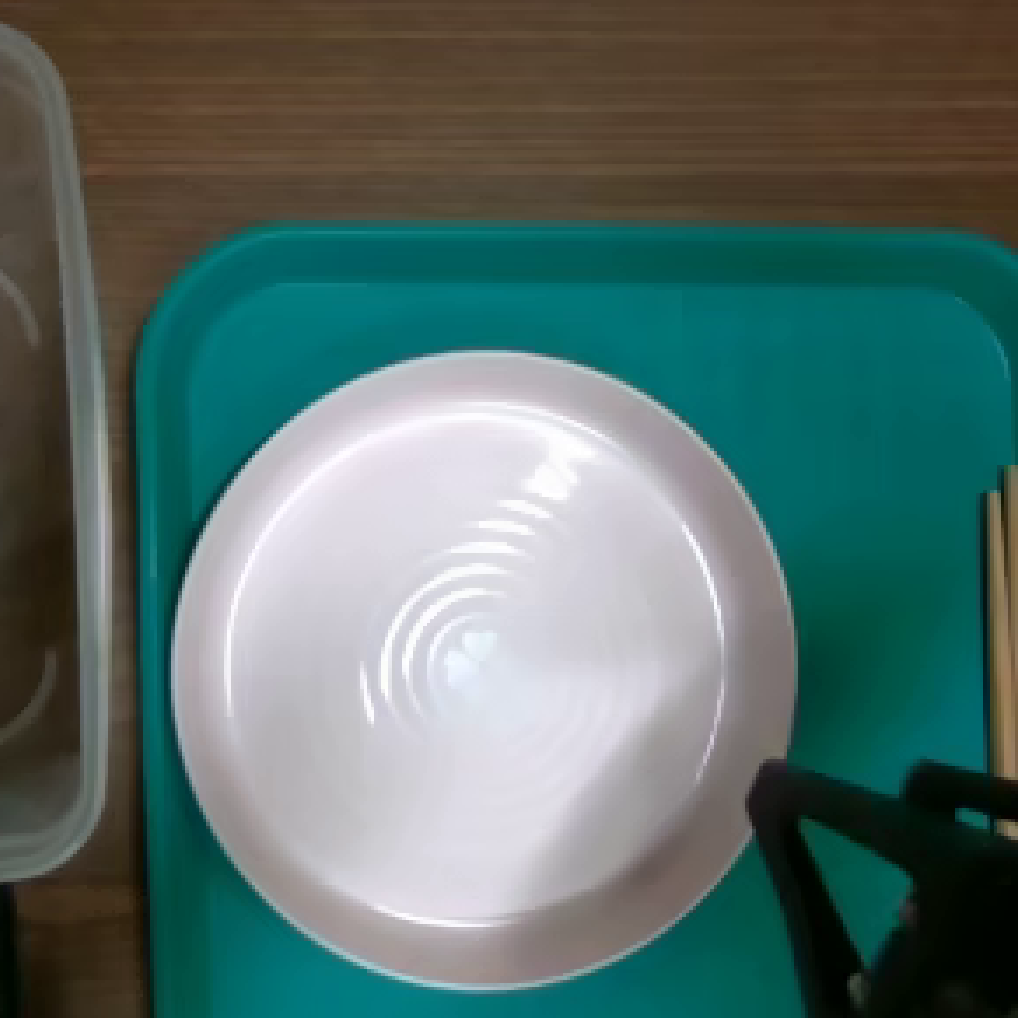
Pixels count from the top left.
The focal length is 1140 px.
Not the length, the width: how wide is the white plate, in meters? Format: JSON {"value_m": 0.186}
Please report the distance between the lens and the white plate. In meters, please. Format: JSON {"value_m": 0.348}
